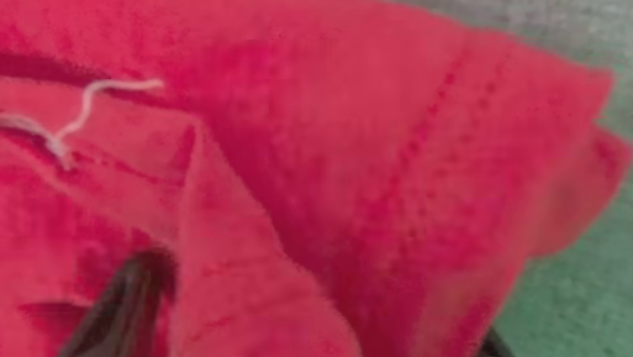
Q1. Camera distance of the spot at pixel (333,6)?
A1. 3.4 inches

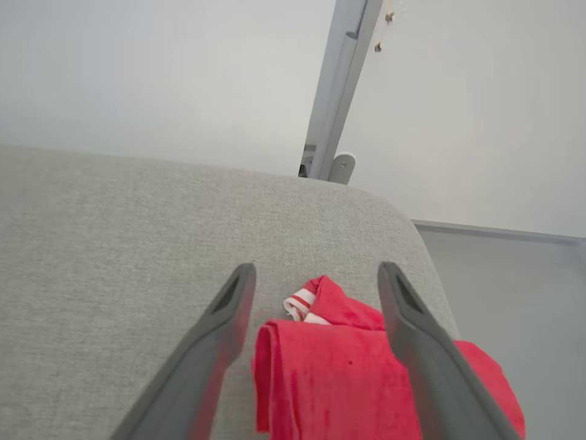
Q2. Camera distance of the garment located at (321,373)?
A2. 6.9 inches

